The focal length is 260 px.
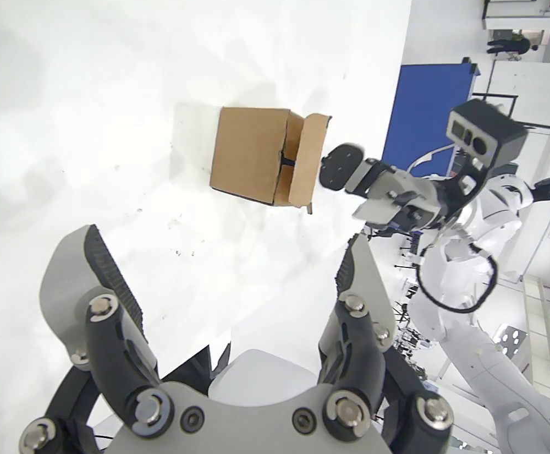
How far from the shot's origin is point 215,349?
926 millimetres

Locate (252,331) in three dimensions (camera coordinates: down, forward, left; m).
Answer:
(0.839, 2.076, 0.177)

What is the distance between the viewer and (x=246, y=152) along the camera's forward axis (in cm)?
25.2

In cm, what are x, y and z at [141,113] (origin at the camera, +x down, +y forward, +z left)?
(-9.2, 20.2, 10.7)

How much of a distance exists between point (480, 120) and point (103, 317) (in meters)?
0.323

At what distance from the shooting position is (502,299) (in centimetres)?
609.2

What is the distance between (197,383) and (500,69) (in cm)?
808.9

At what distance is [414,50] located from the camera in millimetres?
2816

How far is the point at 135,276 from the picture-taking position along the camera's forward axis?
23.4 cm

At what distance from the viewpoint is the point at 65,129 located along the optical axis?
16.2cm

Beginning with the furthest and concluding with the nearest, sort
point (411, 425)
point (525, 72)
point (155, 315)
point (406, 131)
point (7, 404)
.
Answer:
point (525, 72), point (406, 131), point (155, 315), point (7, 404), point (411, 425)

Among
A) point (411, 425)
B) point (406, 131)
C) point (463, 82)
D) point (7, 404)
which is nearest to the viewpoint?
point (411, 425)

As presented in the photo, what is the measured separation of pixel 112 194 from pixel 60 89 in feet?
0.257

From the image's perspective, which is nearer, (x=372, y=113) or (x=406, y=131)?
(x=372, y=113)

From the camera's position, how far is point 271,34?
29.5 centimetres

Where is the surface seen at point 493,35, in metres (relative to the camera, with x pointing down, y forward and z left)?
(-3.907, 5.448, -4.470)

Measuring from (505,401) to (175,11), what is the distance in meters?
0.732

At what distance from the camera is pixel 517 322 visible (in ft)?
19.392

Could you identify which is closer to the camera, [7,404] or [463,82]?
[7,404]

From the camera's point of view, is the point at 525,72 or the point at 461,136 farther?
the point at 525,72

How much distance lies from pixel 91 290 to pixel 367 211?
26.1 cm

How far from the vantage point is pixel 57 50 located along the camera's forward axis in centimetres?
14.7

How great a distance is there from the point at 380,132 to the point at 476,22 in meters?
6.157
